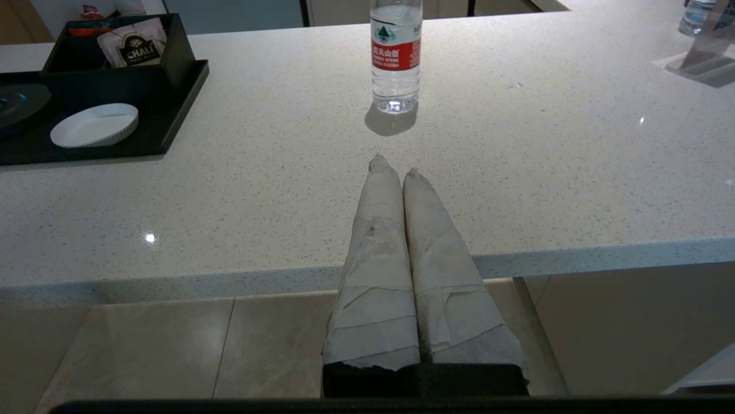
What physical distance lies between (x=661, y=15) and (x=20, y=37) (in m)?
2.96

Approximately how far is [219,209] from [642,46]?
70.9cm

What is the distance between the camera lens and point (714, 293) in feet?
1.68

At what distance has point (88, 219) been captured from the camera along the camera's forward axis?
378 millimetres

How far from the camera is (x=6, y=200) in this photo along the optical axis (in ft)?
1.31

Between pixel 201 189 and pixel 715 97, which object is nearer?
pixel 201 189

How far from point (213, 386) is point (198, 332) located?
196 millimetres

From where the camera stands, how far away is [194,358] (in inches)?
46.15

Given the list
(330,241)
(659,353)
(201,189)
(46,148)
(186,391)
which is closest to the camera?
(330,241)

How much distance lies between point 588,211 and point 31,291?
1.723 feet

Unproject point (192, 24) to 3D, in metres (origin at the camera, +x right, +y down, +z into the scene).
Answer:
(-0.811, -0.838, 1.655)

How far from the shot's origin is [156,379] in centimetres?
113.0

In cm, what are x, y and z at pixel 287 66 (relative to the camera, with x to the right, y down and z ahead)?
(-14.0, -23.8, 61.3)

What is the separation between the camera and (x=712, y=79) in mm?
530

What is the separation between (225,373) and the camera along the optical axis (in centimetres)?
114.3

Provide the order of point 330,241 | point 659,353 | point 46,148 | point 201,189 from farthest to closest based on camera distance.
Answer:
1. point 659,353
2. point 46,148
3. point 201,189
4. point 330,241

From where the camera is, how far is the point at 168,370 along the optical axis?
45.16 inches

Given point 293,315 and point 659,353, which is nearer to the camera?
point 659,353

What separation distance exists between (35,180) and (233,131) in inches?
9.02

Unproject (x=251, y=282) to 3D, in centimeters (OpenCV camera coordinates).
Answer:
(-10.8, 6.5, 33.2)

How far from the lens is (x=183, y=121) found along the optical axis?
1.654ft

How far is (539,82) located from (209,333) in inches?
47.41

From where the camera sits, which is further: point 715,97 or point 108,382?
point 108,382
